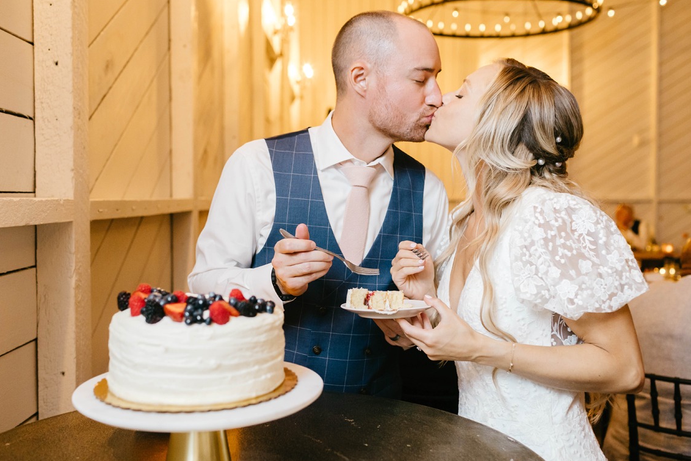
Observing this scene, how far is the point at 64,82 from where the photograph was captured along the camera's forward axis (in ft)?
4.68

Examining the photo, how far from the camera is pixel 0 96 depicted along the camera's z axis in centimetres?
130

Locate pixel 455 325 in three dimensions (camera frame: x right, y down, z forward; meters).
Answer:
(0.26, 0.23, 1.45)

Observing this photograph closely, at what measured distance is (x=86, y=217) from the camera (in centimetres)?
153

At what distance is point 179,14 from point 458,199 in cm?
636

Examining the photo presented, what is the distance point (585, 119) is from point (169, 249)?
7444 millimetres

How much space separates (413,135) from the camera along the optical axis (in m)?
2.11

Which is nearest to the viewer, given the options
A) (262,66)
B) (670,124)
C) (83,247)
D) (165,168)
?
(83,247)

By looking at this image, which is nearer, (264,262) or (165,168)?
(264,262)

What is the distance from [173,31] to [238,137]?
1109 millimetres

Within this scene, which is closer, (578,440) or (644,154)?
(578,440)

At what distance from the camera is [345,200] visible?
2014mm

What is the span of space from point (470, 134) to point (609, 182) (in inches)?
303

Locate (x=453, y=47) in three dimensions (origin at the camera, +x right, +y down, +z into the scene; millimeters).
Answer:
(1532, -2591, 8594)

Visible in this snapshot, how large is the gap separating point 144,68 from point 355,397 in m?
1.51

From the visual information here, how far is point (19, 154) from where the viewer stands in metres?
1.39

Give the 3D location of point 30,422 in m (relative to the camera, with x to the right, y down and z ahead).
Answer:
(-0.71, 0.43, 1.36)

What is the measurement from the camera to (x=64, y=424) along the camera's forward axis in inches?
51.0

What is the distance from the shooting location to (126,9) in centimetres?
207

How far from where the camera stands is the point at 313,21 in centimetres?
773

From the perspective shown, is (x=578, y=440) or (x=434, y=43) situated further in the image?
(x=434, y=43)

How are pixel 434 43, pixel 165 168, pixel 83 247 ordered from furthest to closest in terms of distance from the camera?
pixel 165 168, pixel 434 43, pixel 83 247

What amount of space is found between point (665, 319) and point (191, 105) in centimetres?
214
